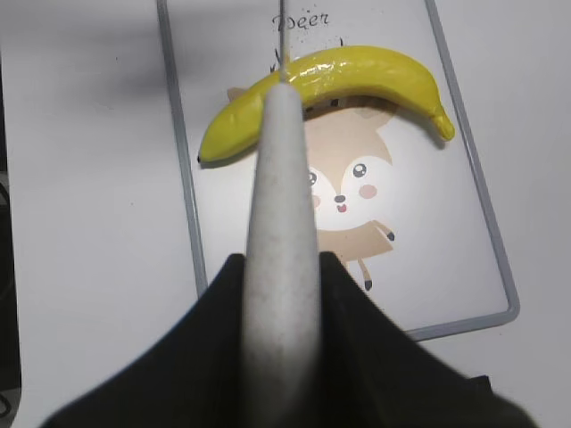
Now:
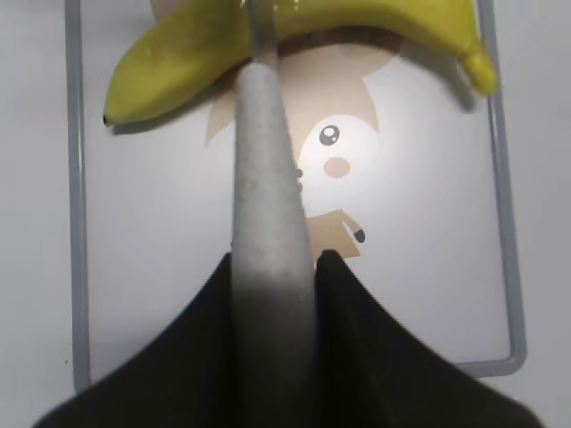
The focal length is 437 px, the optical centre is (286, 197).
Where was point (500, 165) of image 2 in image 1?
[477, 177]
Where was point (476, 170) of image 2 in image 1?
[462, 182]
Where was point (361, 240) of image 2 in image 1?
[392, 239]
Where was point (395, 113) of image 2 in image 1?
[401, 151]
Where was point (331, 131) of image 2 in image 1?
[360, 167]
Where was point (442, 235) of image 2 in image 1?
[446, 229]
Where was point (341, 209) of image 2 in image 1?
[374, 220]
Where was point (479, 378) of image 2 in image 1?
[489, 327]
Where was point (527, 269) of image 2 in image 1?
[509, 246]
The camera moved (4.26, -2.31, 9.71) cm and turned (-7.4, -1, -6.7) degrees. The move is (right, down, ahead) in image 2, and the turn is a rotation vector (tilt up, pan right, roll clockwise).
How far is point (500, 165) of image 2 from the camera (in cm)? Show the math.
In image 1: (477, 177)
Lens distortion: small
Without the rotation = (477, 177) rotated by (7.4, 1, 6.7) degrees = (493, 143)
Shift in y = 143 − 165 = -22 px
Pixels from centre = 143 − 197 = -54 px
Depth = (focal length × move down − pixels from centre × move ahead) ÷ shift = (437 × (-2.31) − (-54) × 9.71) ÷ (-22) = (-1009.47 − (-524.34)) ÷ (-22) = -485.13 ÷ (-22) = 22.1 cm
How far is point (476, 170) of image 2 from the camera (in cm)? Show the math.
In image 1: (462, 182)
Lens distortion: small
Without the rotation = (462, 182) rotated by (7.4, 1, 6.7) degrees = (477, 146)
Shift in y = 146 − 170 = -24 px
Pixels from centre = 146 − 197 = -51 px
Depth = (focal length × move down − pixels from centre × move ahead) ÷ shift = (437 × (-2.31) − (-51) × 9.71) ÷ (-24) = (-1009.47 − (-495.21)) ÷ (-24) = -514.26 ÷ (-24) = 21.4 cm
